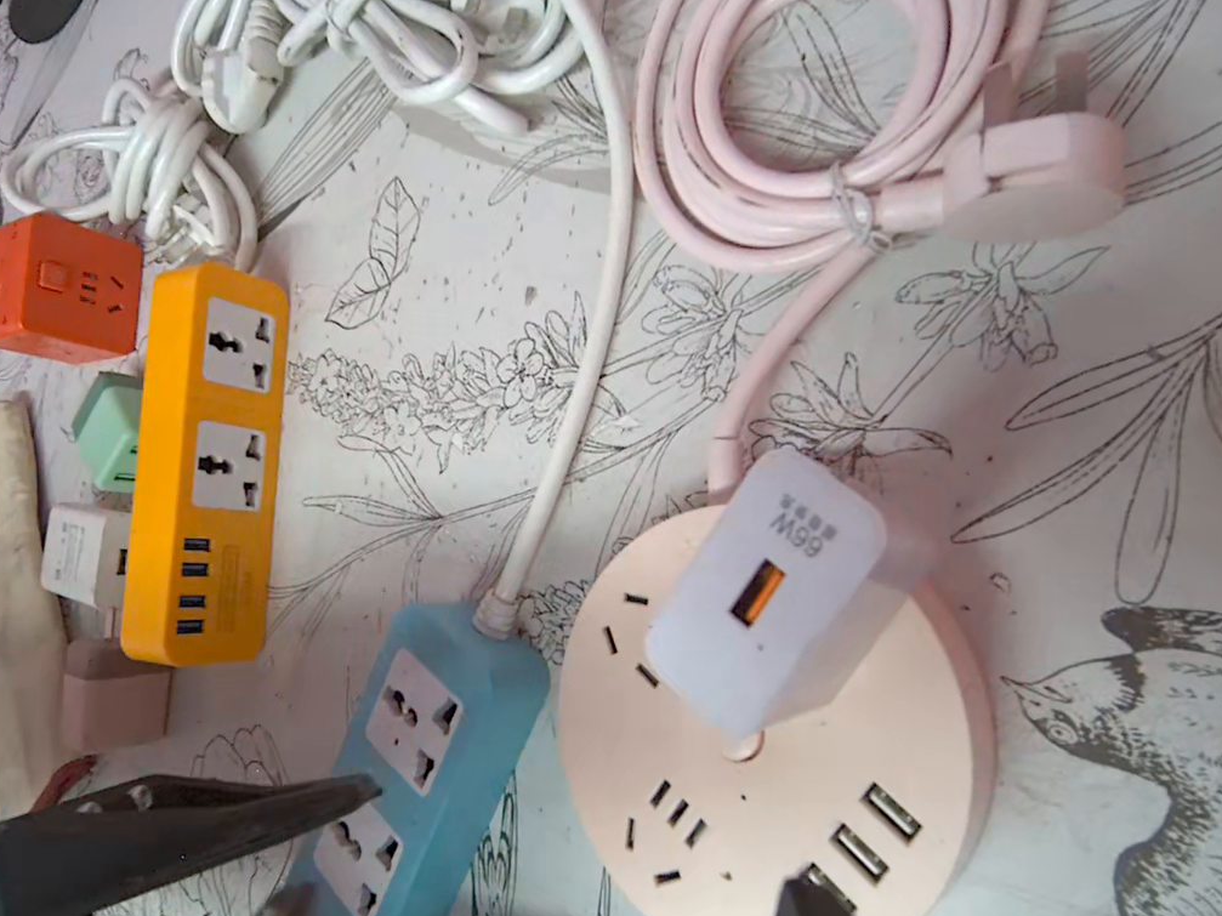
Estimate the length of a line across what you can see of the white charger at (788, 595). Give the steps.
Real size ≈ 5.0 cm
Edge pixels: (705, 719), (859, 492)
Size in pixels = √((859 − 705)² + (719 − 492)²) = 274 px
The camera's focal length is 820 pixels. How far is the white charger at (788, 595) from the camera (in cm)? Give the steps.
Depth = focal length × real size / size in pixels = 820 × 5.0 / 274 = 15.0 cm
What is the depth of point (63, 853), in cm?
18.6
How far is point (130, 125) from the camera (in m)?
0.438
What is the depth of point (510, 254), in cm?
30.7
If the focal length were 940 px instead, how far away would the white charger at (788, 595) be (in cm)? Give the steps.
Depth = focal length × real size / size in pixels = 940 × 5.0 / 274 = 17.2 cm
